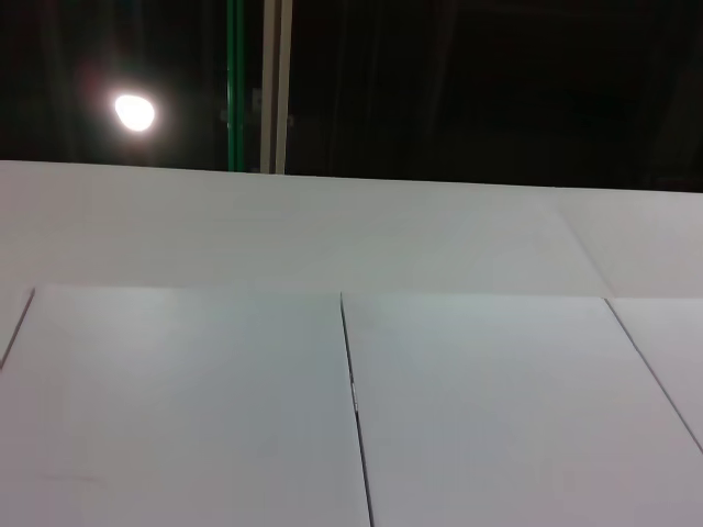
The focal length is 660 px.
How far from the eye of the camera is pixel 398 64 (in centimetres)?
233.5

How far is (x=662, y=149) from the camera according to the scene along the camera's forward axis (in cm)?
264.1

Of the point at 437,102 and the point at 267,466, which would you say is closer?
the point at 267,466

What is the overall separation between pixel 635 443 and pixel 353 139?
1.876 metres

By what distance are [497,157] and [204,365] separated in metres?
2.004

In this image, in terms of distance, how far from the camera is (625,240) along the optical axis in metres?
1.183

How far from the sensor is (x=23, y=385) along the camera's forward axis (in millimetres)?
730

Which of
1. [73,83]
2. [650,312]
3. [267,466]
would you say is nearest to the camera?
[267,466]

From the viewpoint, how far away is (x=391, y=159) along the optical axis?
2.545 m

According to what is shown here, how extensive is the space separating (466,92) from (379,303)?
1.681 metres

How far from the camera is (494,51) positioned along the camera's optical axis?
2343 mm

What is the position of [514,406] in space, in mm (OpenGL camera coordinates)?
(185, -169, -796)

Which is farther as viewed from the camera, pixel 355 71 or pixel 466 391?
pixel 355 71

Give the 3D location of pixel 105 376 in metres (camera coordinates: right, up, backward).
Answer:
(-0.286, -0.125, -0.757)

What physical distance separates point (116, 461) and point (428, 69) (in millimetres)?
1973

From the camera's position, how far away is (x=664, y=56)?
2.431m

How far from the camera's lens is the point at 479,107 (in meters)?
2.462

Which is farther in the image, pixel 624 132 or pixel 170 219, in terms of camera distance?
pixel 624 132

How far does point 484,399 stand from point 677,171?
2.269 meters

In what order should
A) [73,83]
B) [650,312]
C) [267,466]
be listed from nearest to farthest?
[267,466], [650,312], [73,83]

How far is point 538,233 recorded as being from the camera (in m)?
1.170

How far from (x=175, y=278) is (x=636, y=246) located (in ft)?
2.567

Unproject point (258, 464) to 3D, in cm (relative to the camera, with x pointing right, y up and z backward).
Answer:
(-10.2, -20.4, -68.1)
